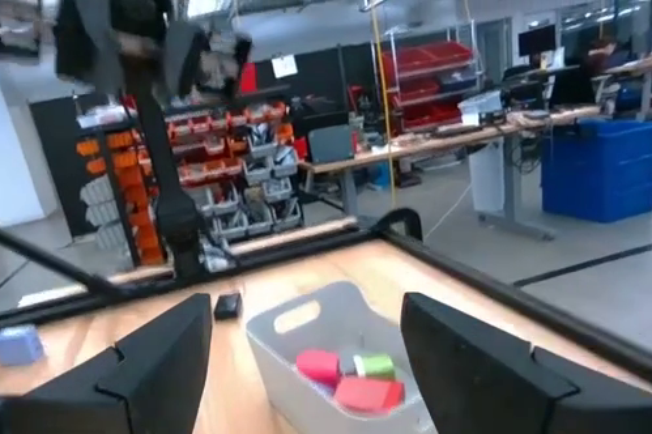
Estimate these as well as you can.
### Along the gripper's pointing axis, does a displacement of 100 mm bring the fingertips beyond the plane level with the red block at <365, 396>? Return a boolean.
False

### Would you say the gripper sits to the left of the red block at <365, 396>? Return a boolean.
True

